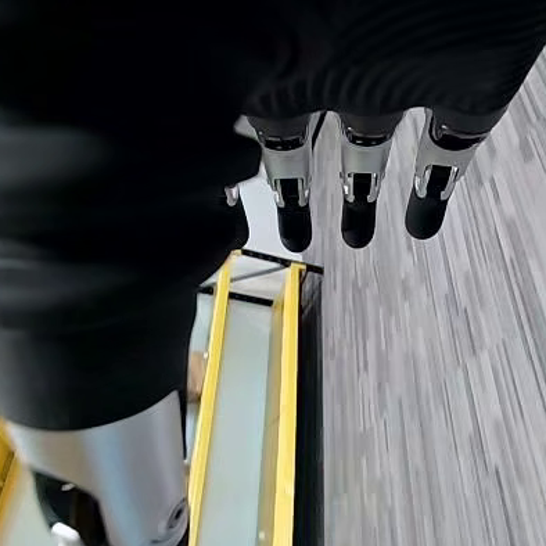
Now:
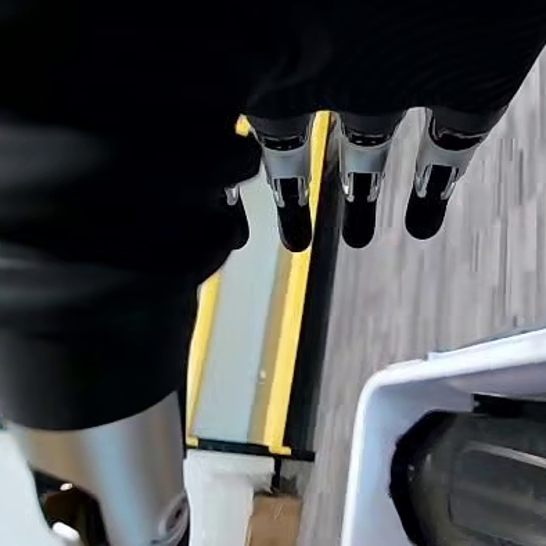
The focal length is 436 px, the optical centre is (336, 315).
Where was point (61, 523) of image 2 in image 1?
on the gripper
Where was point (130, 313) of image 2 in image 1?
on the gripper
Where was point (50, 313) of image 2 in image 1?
on the gripper
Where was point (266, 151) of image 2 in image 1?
on the gripper
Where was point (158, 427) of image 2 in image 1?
on the gripper
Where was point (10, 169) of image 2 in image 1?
on the gripper
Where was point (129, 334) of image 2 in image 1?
on the gripper
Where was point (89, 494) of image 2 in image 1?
on the gripper
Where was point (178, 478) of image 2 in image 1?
on the gripper
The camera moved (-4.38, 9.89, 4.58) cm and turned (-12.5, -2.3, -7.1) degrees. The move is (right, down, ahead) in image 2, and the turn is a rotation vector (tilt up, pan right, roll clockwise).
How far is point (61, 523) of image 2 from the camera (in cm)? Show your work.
In image 1: it moves with the camera, so can't triangulate
Estimated depth ≈ 7.7 cm
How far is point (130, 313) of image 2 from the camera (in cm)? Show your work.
In image 1: it moves with the camera, so can't triangulate
Estimated depth ≈ 6.0 cm
